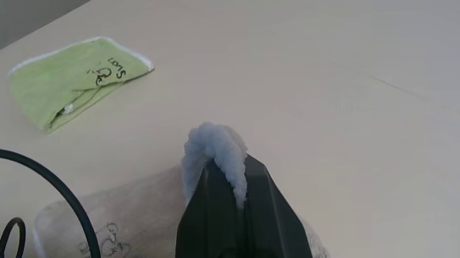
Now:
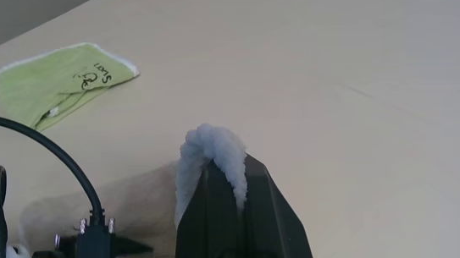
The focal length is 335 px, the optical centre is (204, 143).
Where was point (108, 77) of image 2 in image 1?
[123, 72]
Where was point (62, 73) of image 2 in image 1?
[76, 69]
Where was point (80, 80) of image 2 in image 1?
[94, 76]
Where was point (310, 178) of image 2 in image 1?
[336, 175]
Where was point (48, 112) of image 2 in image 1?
[63, 109]
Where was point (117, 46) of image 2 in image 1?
[131, 40]
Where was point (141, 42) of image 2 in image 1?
[155, 35]
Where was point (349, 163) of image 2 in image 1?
[378, 160]
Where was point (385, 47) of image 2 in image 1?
[414, 34]
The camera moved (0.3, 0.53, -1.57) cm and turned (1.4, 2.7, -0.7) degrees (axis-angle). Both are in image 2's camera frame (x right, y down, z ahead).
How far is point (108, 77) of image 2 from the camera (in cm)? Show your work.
Same point in image 1: (123, 72)
Lens distortion: small
With the camera's turn undone = (123, 72) rotated by (-1.4, -2.7, 0.7) degrees = (107, 79)
Disparity in y = 79 - 77 = 2 px, too small to triangulate
Estimated depth ~ 47.2 cm
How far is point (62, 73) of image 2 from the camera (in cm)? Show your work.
Same point in image 1: (76, 69)
Lens distortion: small
With the camera's turn undone = (76, 69) rotated by (-1.4, -2.7, 0.7) degrees = (59, 75)
Disparity in x = 59 - 62 = -3 px, too small to triangulate
Estimated depth ~ 46.7 cm
